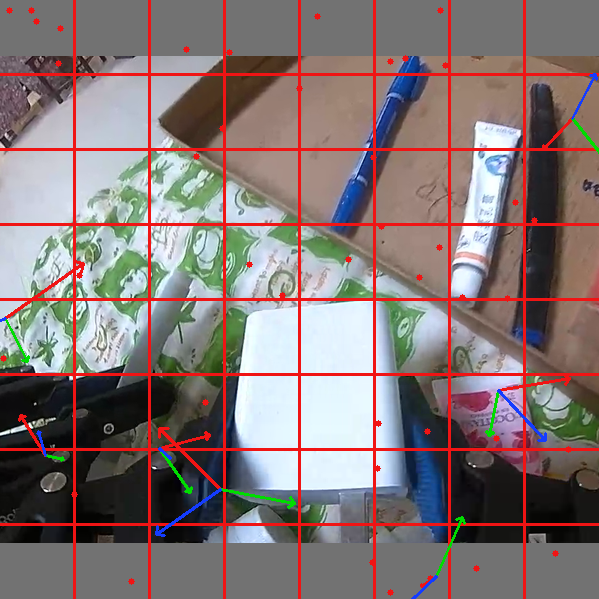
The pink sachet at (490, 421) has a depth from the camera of 12.4 centimeters.
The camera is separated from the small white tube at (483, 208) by 15.0 centimeters.
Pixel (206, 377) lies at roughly 17.9 centimeters from the camera.
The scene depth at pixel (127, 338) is 20.1 centimeters.
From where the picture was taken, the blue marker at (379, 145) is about 18.5 centimeters away.
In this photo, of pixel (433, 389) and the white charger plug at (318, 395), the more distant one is pixel (433, 389).
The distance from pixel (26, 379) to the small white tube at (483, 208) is 22.8 centimeters.
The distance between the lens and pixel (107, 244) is 23.8 centimeters.
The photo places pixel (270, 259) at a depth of 18.9 centimeters.
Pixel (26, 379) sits 14.7 centimeters from the camera.
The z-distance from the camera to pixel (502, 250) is 15.0 centimeters.
